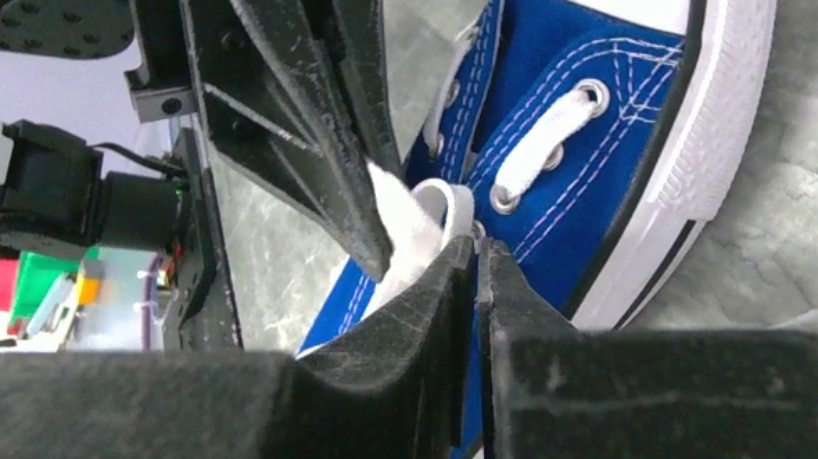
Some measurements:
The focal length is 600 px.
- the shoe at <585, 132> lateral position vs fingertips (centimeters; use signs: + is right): +2.6
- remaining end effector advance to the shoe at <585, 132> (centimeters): 2.1
